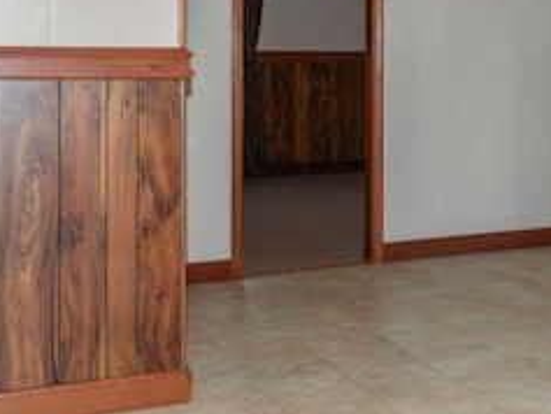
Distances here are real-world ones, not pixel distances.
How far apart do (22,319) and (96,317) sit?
0.24 meters

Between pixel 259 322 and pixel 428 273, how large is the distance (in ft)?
4.33

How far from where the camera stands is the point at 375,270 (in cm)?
594

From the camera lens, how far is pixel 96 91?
3.65 metres

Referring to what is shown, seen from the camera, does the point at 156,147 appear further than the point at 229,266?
No

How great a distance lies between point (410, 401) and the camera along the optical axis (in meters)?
3.71

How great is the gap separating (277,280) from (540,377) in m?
2.16

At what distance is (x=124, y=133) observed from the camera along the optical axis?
3.70 m

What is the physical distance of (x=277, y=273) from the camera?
5.99 metres

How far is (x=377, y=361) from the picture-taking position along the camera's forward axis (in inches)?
165

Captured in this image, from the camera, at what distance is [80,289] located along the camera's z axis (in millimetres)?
3702

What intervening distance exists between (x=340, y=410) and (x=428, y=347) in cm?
83

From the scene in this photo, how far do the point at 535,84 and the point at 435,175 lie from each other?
2.97ft

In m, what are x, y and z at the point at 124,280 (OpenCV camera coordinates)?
(-0.51, 0.25, 3.75)

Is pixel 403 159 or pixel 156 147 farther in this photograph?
pixel 403 159

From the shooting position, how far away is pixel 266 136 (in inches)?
440

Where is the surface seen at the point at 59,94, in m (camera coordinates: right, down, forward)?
(-0.71, -0.38, 3.61)

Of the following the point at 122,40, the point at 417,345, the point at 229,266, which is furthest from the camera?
the point at 229,266

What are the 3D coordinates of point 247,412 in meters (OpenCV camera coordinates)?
(-0.09, 0.70, 3.68)

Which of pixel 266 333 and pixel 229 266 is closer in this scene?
pixel 266 333

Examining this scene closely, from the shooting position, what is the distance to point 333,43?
11376mm

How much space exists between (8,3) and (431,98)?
3174 millimetres

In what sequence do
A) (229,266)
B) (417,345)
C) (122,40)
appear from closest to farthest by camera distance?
(122,40)
(417,345)
(229,266)
